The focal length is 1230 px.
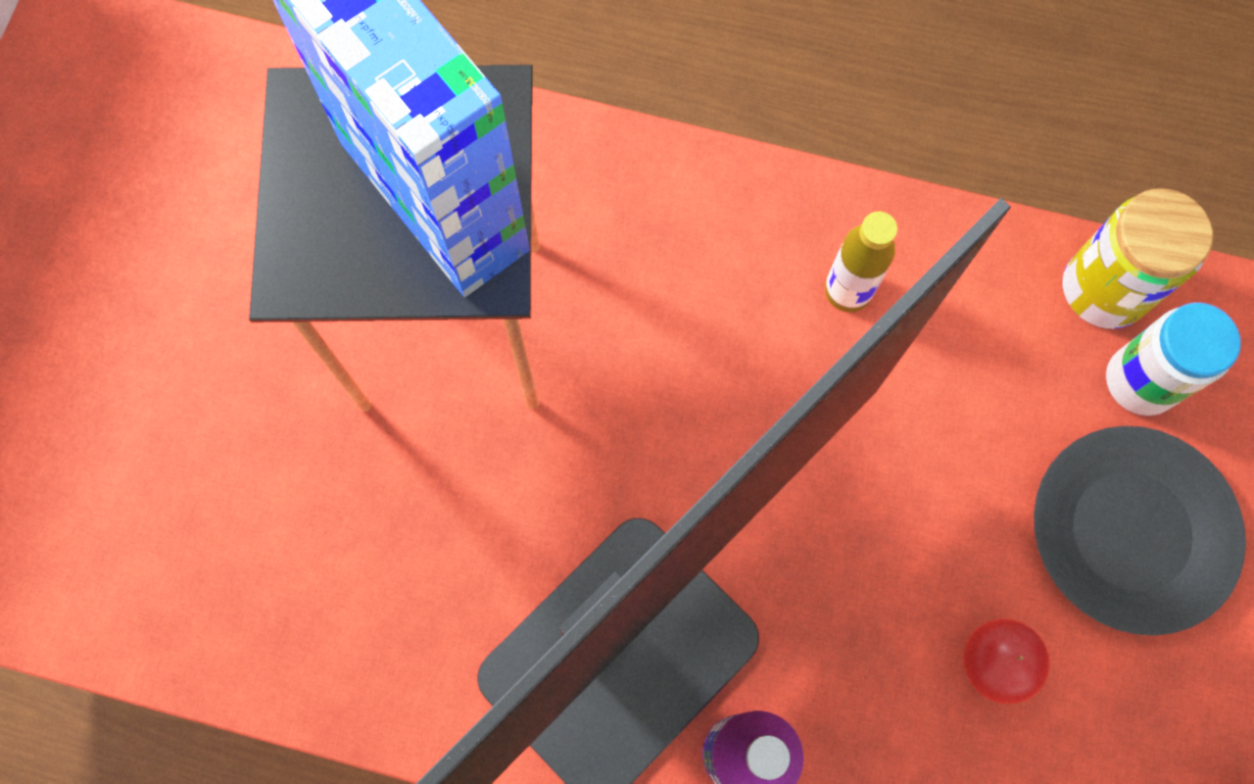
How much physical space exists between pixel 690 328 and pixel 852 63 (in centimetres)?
119.5

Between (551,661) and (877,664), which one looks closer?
(551,661)

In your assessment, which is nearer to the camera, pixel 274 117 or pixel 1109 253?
pixel 274 117

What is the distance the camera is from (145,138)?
4.108ft

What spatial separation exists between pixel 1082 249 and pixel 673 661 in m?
0.550

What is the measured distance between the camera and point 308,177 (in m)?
0.903

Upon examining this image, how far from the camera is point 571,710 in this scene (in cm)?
108.9

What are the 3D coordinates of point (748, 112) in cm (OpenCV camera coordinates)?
(21.7, -49.8, 218.3)

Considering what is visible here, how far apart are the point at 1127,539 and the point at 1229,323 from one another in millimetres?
218

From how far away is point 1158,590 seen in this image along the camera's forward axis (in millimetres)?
1125

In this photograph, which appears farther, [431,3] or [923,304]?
[431,3]

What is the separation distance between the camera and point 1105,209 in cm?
213.4

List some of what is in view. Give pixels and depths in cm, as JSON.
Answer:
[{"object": "box", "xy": [417, 126], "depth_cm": 66.8}, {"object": "jar", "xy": [1174, 359], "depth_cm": 105.4}]

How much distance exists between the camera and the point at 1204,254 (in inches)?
41.97

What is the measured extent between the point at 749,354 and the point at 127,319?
23.96 inches

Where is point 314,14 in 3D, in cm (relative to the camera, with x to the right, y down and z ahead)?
(-17.5, -21.2, 68.7)

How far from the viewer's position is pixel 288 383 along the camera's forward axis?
3.876ft

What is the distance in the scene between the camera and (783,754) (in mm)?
883
